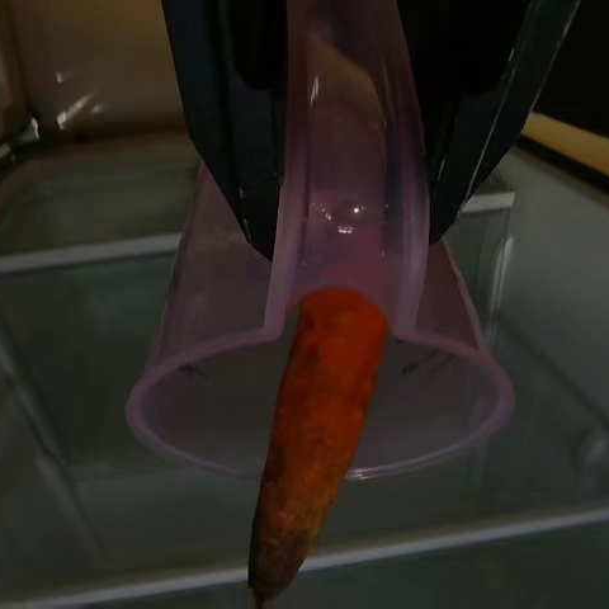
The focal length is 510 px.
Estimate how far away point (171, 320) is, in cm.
11.0
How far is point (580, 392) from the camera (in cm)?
35.3
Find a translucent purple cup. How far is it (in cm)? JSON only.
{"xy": [354, 208], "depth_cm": 7.9}
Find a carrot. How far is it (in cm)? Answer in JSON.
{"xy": [331, 368], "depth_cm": 9.1}
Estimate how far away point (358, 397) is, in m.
0.096
